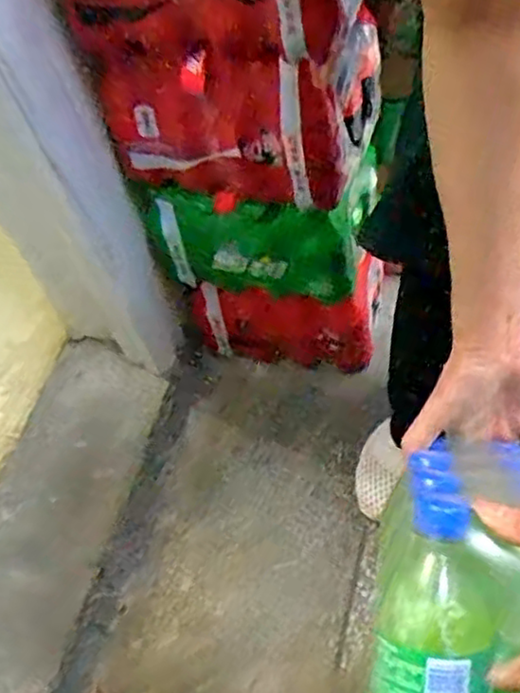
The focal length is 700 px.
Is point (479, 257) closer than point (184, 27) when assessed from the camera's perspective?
Yes

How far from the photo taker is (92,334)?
1.043 m

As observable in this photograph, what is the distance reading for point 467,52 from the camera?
0.433m

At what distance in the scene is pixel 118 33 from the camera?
0.639 metres

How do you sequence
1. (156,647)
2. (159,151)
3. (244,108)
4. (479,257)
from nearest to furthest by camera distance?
(479,257) → (244,108) → (159,151) → (156,647)

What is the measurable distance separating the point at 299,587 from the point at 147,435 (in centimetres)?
28.5

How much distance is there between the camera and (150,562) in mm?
879

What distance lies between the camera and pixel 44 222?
82.2 cm

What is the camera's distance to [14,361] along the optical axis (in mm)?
1048

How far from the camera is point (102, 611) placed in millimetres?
815

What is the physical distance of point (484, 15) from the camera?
0.421m

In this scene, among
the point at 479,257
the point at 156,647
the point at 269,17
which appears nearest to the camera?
the point at 479,257

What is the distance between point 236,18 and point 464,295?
298 millimetres

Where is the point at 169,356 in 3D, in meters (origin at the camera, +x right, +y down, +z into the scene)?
(-0.124, 0.014, 0.952)

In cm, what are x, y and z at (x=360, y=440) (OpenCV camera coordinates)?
(13.5, 12.7, 93.1)

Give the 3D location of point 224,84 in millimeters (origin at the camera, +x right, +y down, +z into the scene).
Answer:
(-32, -239, 642)

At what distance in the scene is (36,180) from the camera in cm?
78.3

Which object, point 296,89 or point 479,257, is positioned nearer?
point 479,257

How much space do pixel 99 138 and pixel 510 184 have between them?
0.446 meters

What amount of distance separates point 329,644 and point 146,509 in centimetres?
28.4

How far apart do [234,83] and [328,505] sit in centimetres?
51.7

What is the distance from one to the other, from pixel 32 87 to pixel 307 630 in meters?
0.639
